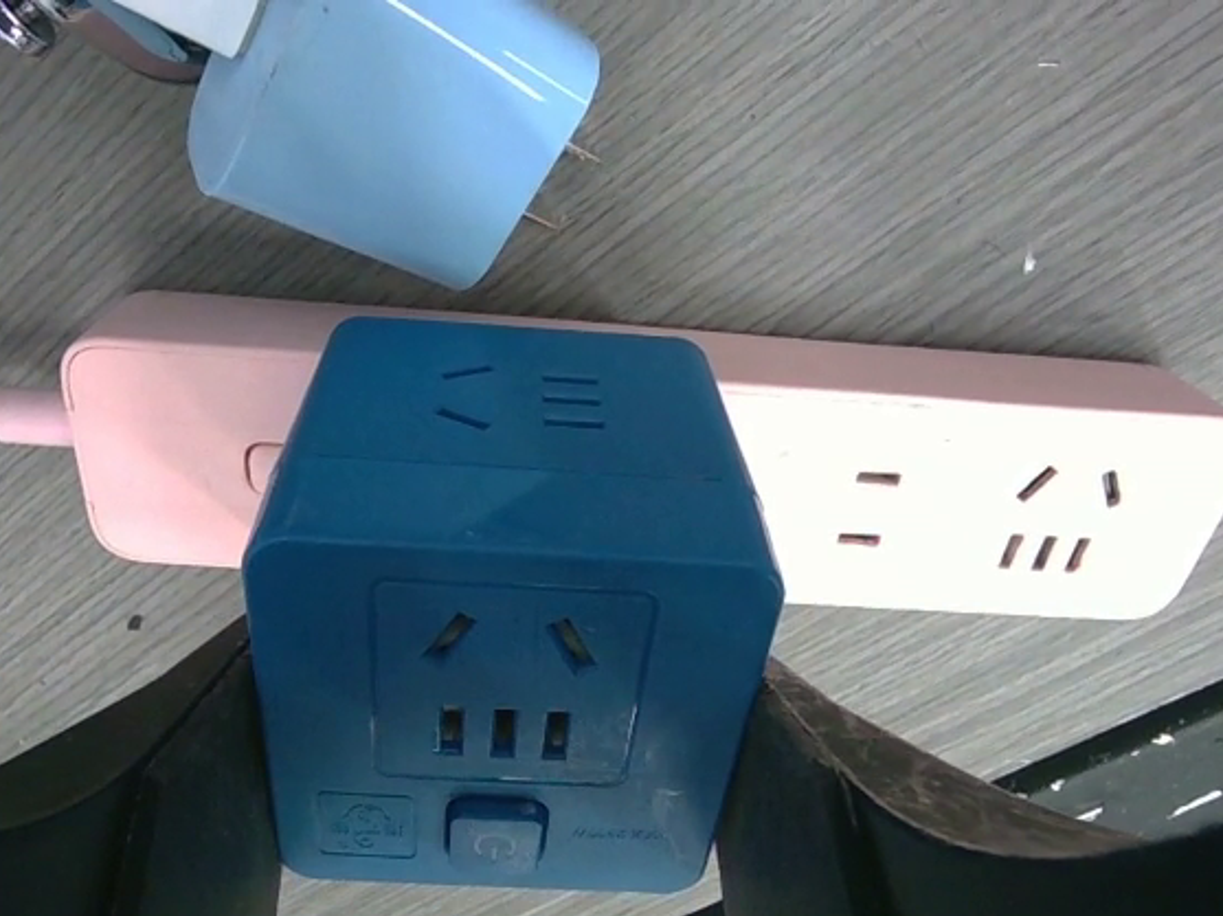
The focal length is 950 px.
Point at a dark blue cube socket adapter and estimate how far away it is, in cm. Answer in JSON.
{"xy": [512, 581], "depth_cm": 10.1}
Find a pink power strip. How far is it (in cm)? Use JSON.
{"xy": [1004, 484], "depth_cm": 16.3}
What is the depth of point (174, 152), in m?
0.16
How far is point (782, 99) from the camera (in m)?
0.15
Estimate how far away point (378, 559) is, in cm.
10.0
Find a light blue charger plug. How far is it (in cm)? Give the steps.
Position in the image: (389, 115)
Edges: (245, 51), (551, 167)
Size in the image = sqrt((551 - 245)^2 + (167 - 51)^2) = 327 px
True size: about 4.3 cm
Depth = focal length * true size / size in the image = 950 * 4.3 / 327 = 12.5 cm
